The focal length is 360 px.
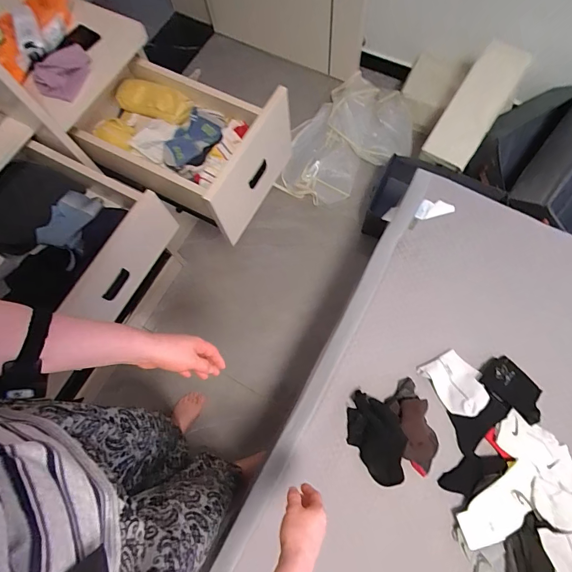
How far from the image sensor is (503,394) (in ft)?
2.587

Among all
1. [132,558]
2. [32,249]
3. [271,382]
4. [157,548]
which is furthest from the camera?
[271,382]

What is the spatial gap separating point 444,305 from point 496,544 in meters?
0.498

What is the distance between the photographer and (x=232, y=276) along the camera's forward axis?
61.20 inches

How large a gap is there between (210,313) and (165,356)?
3.321 feet

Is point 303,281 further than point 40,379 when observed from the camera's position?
Yes

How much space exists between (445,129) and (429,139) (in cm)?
6.3

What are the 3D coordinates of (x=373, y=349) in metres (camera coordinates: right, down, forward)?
(0.208, 0.150, 0.850)

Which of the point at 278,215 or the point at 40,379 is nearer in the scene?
the point at 40,379

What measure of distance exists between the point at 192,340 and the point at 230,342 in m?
0.992

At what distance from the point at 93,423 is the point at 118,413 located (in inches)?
6.71

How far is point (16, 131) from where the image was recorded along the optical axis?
0.811 meters

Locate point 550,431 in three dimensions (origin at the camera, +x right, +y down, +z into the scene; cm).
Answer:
(58.4, 32.1, 78.1)

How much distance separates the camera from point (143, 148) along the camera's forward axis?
2.738 feet

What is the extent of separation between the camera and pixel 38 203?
899 mm

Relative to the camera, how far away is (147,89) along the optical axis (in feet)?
2.994

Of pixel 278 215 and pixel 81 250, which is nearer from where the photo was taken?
pixel 81 250

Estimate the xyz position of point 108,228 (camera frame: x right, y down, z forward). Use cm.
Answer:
(-40.0, -13.1, 83.1)

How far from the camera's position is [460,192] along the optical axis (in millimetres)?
939

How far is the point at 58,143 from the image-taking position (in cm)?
80.8

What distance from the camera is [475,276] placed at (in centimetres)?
89.8

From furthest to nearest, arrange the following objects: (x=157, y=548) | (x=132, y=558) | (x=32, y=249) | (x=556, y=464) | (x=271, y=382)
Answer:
(x=271, y=382)
(x=32, y=249)
(x=556, y=464)
(x=157, y=548)
(x=132, y=558)

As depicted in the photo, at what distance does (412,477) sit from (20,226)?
1.068 m
